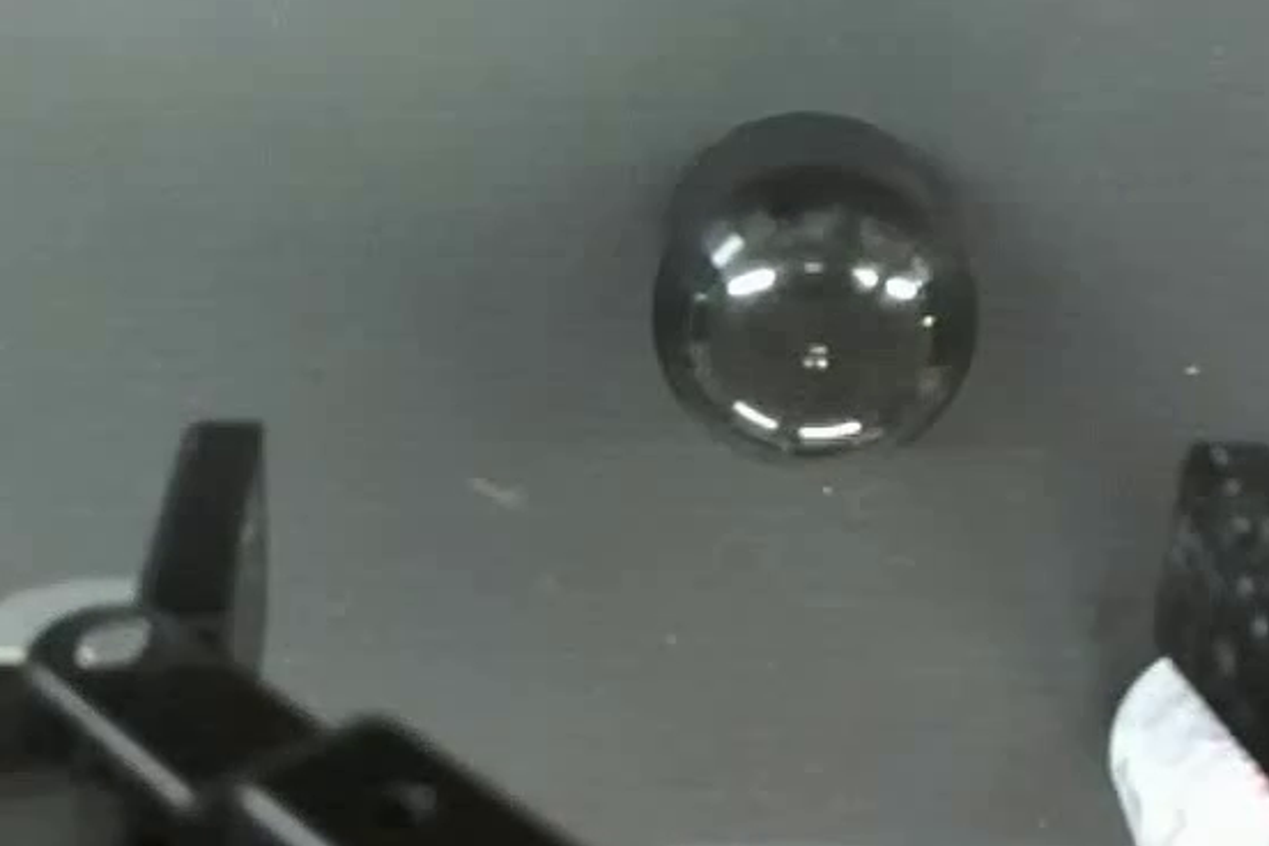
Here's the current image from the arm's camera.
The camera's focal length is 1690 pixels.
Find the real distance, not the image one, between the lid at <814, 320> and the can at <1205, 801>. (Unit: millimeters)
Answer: Close to 114 mm.
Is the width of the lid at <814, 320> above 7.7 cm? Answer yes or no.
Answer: No.
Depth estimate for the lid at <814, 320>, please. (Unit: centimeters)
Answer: Looks like 26.5 cm.
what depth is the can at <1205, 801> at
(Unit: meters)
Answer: Somewhere near 0.291 m.
